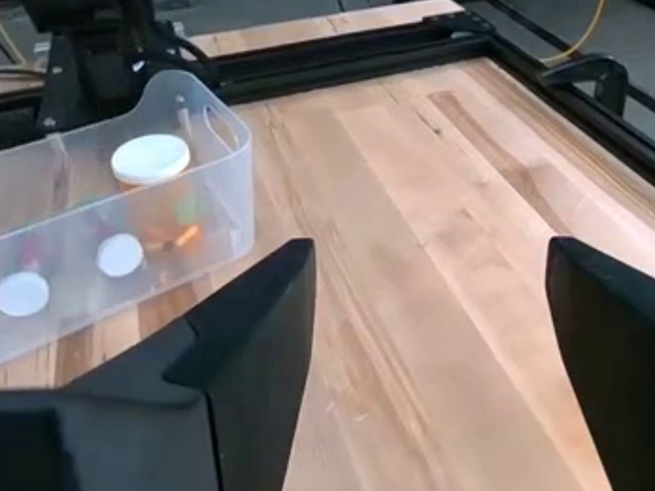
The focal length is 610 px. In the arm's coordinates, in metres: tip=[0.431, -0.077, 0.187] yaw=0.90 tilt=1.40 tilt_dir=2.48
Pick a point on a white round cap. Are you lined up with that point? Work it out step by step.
White round cap: pixel (23, 291)
Spot straight below the gripper: below the picture
Offset right in the picture ≈ -0.200 m
Offset up in the picture ≈ 0.148 m
Picture right, in the arm's axes = (cos(yaw), sin(yaw)) = (cos(0.90), sin(0.90)) = (0.622, 0.783)
Picture up, in the arm's axes = (-sin(yaw), cos(yaw)) = (-0.783, 0.622)
Move = offset right × picture right + offset up × picture up = -0.200 × (0.622, 0.783) + 0.148 × (-0.783, 0.622) = (-0.240, -0.065) m
Goal = tip + move = (0.431, -0.077) + (-0.240, -0.065) = (0.191, -0.142) m
Distance to move = √((-0.240)² + (-0.065)²) = 0.249 m
Lined up (within 0.02 m)? 0.249 ≥ 0.02, so no
